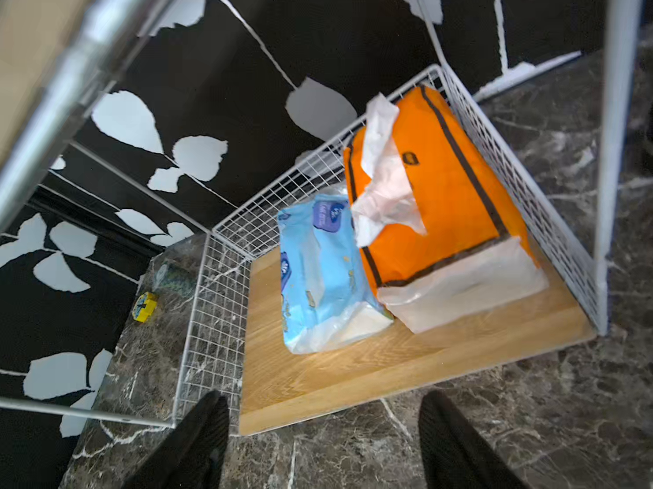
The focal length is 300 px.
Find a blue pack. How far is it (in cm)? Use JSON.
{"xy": [333, 313], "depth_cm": 21.8}
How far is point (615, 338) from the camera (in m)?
0.170
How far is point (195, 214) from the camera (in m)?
0.561
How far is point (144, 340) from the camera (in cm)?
51.6
